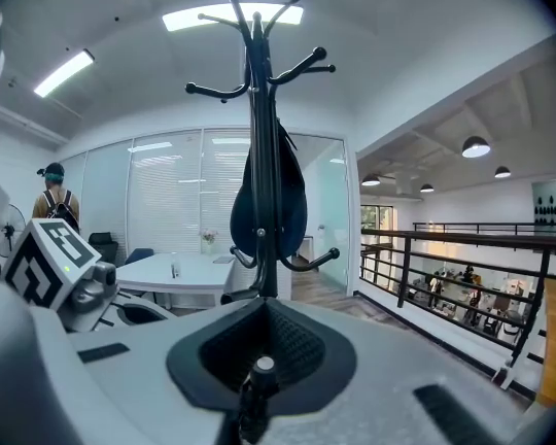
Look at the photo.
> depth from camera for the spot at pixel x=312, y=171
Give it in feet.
The depth is 8.5 feet.
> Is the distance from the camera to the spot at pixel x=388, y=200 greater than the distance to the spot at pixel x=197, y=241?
yes
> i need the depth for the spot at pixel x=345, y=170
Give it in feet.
I'd say 7.1 feet.
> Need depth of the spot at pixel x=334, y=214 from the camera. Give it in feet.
Roughly 8.2 feet.
